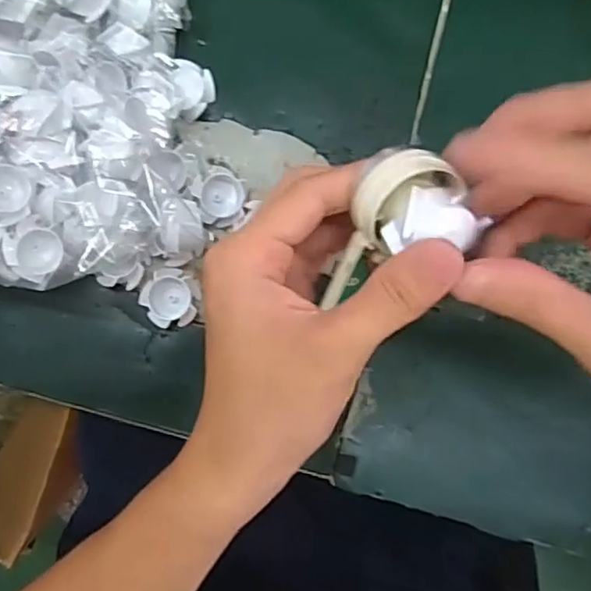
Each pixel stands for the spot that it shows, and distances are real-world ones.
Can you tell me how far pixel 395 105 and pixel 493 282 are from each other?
0.548ft

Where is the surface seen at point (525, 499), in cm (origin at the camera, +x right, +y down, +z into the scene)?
(11.7, 10.9, 37.7)

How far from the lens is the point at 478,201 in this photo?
10.00 inches

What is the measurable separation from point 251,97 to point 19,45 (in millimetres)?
134

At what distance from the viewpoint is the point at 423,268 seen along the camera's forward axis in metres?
0.231

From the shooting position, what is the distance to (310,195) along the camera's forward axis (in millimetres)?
245

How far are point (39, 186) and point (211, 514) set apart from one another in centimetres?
18.2

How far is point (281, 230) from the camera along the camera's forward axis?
0.240 metres

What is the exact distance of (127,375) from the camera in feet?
1.156

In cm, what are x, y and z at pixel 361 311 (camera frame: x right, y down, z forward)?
(1.9, 0.4, 22.7)

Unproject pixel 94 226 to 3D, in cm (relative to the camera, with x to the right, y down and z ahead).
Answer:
(-11.0, -3.7, 31.5)

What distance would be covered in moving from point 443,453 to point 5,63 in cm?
31.1

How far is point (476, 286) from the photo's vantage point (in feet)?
0.765

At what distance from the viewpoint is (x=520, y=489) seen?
1.239ft

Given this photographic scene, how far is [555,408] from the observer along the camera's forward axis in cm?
38.2

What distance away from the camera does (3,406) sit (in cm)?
84.2
